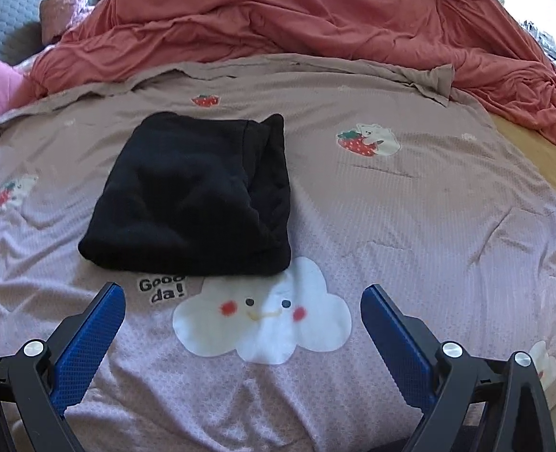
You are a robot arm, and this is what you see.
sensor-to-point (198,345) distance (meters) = 0.213
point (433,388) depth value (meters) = 0.064
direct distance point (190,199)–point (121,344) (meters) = 0.145
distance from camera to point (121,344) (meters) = 0.201
